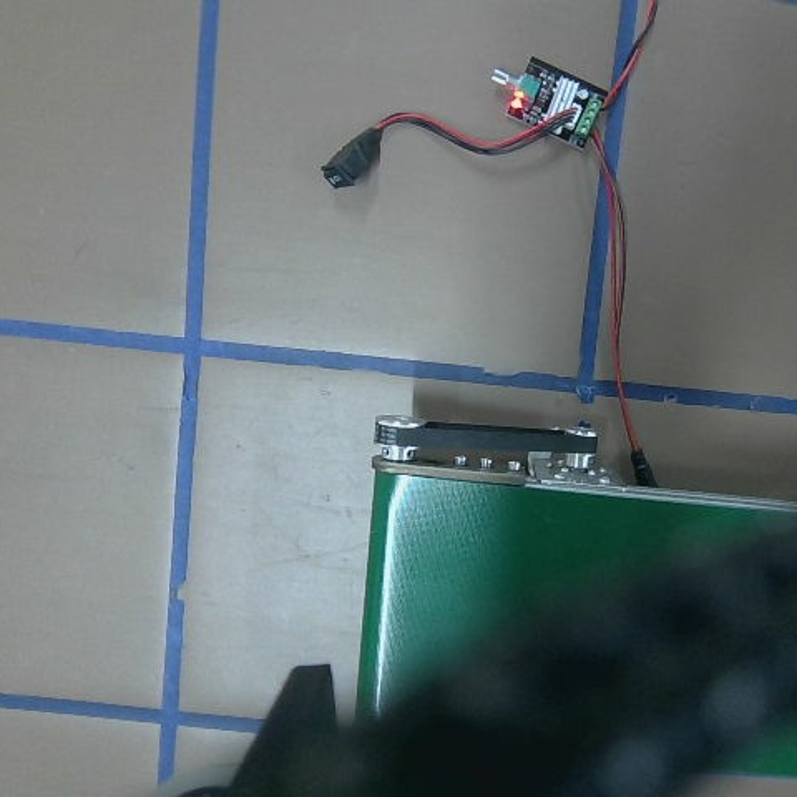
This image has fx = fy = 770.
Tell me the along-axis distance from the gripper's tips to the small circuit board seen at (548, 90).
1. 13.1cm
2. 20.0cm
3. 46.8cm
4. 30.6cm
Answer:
4. 30.6cm
